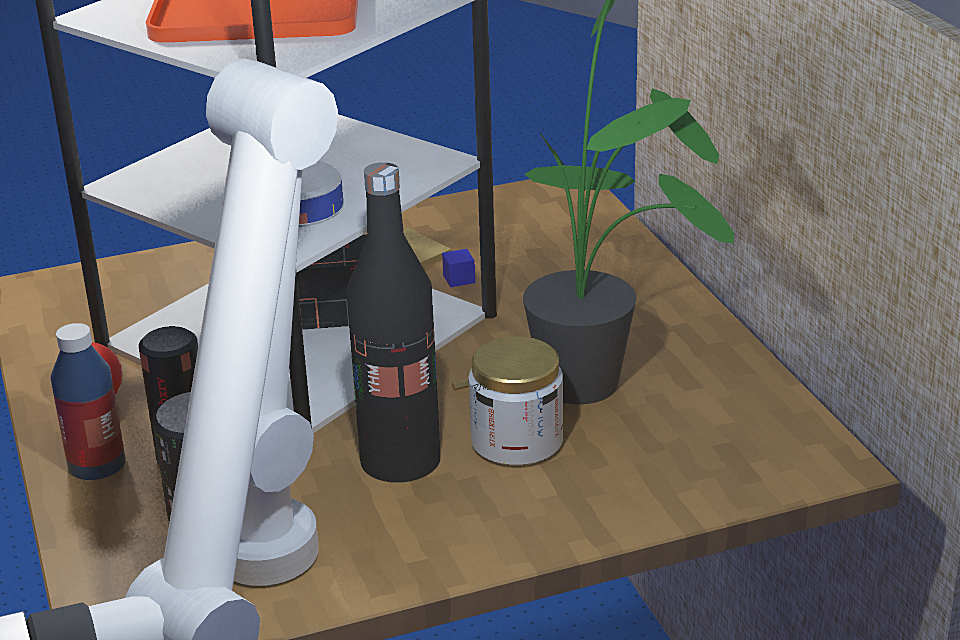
- The bottle seen at (86, 406) or the block seen at (458, 267), farther from camera? Answer in a sentence.
- The block is farther.
- Could you estimate how far the spot at pixel (844, 467) is from the camera (cm)? Round it. Answer in a sentence.
- The spot at pixel (844, 467) sits about 152 centimeters away.
- How do the jar seen at (516, 401) and the spot at pixel (155, 591) compare, which is closer to the camera? Answer in a sentence.
- The nearer one is the spot at pixel (155, 591).
- How far off is the spot at pixel (567, 158) from whoever took this picture (cm)? Round it. Answer in a sentence.
- That's 376 centimeters.
- Estimate the distance from the camera to the spot at pixel (226, 440). Measure in cm. Round it. Answer in a sentence.
- I'd estimate 121 centimeters.
